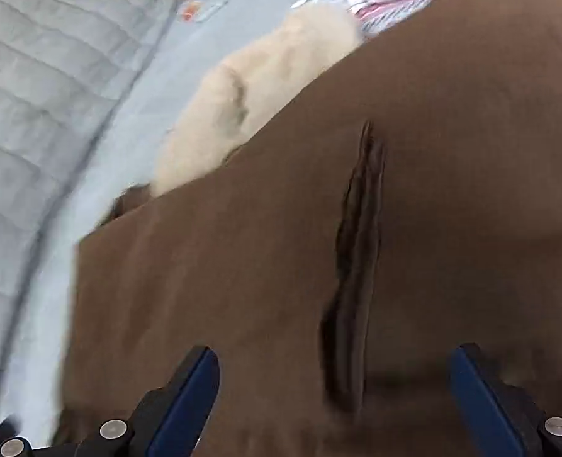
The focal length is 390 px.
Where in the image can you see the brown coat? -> x=493, y=184
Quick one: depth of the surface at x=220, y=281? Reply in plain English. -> 247 millimeters.
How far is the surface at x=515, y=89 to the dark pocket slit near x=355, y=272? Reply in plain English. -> About 124 millimeters.
